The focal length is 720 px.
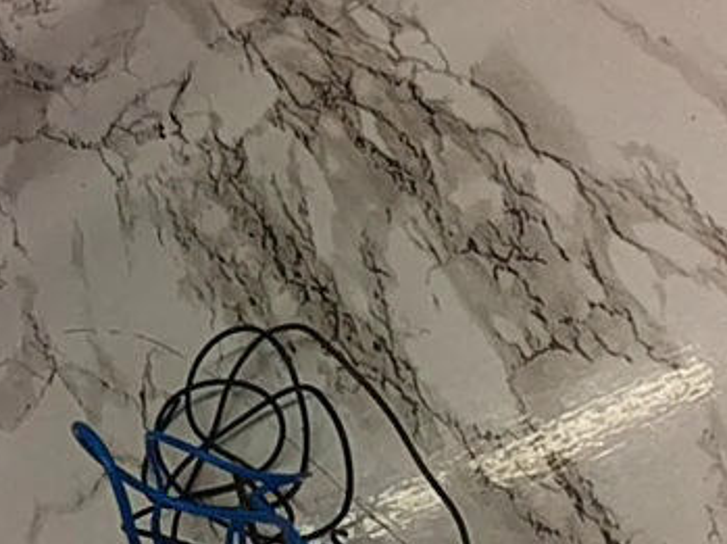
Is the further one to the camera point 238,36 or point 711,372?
point 238,36

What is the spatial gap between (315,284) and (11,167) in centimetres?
14.3

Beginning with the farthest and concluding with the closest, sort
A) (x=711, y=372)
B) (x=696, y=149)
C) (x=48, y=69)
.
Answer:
1. (x=48, y=69)
2. (x=696, y=149)
3. (x=711, y=372)

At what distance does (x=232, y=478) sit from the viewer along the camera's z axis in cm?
21.9

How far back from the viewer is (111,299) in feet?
0.81

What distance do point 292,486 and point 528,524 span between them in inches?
2.90

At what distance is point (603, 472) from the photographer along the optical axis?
0.670ft

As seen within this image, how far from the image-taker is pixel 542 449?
209 millimetres

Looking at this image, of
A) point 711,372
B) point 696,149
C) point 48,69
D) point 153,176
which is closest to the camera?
point 711,372

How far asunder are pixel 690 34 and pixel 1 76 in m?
0.29

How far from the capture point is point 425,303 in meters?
0.23

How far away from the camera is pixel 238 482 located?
8.60 inches

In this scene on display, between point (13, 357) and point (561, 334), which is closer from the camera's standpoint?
point (561, 334)

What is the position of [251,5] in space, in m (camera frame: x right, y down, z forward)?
(-0.043, -0.109, 0.278)

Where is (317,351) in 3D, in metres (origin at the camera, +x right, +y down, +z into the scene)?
(-0.015, 0.025, 0.229)

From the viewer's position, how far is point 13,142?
27.7 cm

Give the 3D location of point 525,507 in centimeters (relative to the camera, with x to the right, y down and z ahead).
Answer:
(5.0, 6.9, 20.4)

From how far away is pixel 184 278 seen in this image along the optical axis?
244 millimetres

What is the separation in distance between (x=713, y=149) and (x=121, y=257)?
0.21 metres

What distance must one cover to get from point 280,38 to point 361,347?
4.96 inches

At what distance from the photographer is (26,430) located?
0.772 ft

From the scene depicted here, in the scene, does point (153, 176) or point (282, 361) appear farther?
point (153, 176)

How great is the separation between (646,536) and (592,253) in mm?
90
